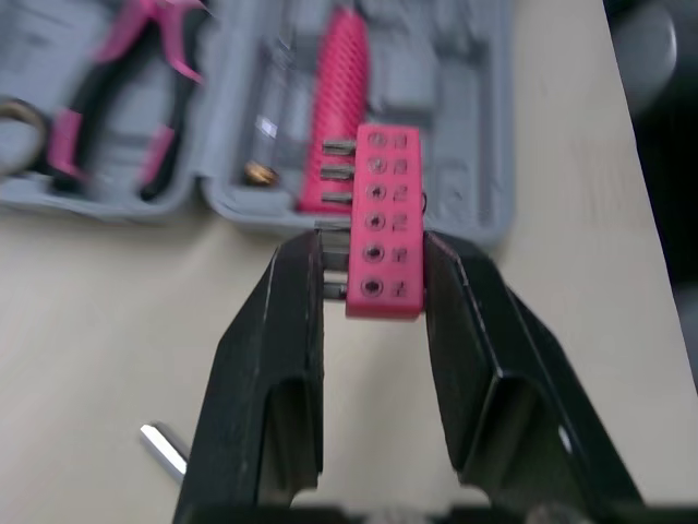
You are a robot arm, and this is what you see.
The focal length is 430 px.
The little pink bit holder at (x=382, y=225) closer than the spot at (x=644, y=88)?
yep
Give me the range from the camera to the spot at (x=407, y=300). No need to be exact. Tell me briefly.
87 millimeters or so.
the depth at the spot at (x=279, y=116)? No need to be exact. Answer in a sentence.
The camera is 185 millimeters from the spot at (x=279, y=116).
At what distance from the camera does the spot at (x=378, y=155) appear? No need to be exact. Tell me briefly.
Estimated at 103 millimeters.
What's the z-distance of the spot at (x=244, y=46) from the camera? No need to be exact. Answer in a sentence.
I'd estimate 187 millimeters.
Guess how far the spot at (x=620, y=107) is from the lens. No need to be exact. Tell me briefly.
Around 202 millimeters.
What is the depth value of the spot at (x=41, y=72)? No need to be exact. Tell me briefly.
201 millimeters from the camera.
